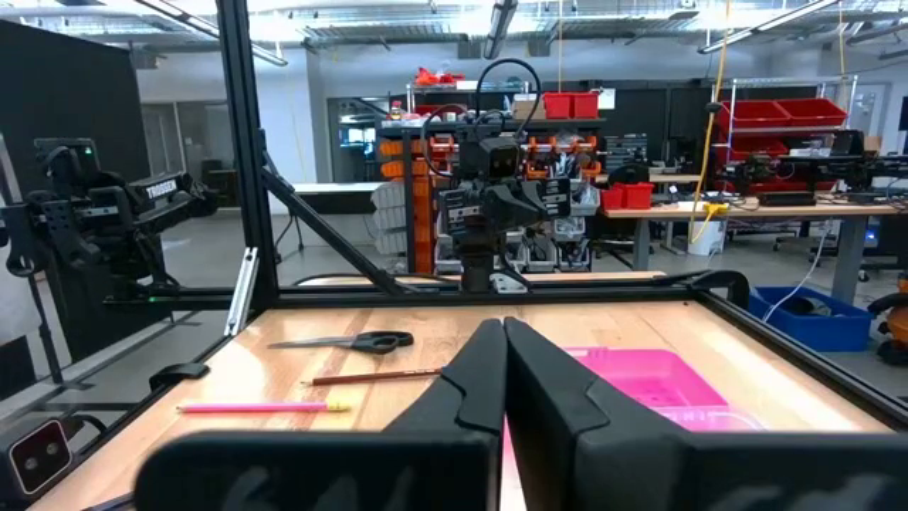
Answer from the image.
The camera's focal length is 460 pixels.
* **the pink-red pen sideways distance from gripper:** 144mm to the left
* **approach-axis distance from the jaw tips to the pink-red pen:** 280mm
